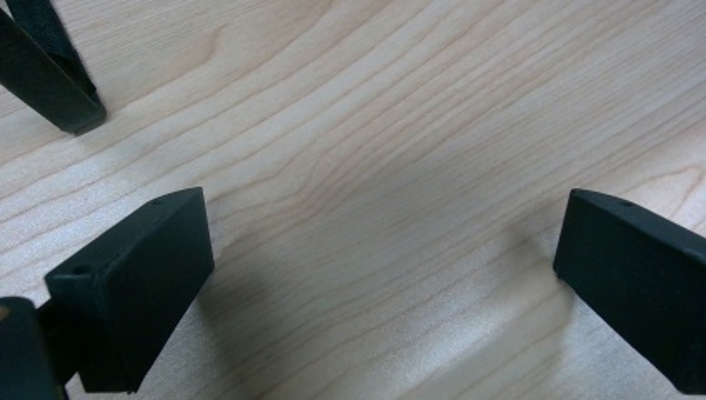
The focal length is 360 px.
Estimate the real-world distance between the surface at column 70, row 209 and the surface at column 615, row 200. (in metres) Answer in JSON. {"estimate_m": 0.161}
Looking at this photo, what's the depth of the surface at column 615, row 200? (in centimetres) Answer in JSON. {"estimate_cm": 8.3}
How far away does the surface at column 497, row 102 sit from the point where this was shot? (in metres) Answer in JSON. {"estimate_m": 0.142}
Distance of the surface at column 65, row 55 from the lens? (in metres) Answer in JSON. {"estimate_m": 0.142}
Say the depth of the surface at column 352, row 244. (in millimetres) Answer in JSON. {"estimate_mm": 118}
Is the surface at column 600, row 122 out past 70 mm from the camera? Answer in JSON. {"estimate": true}
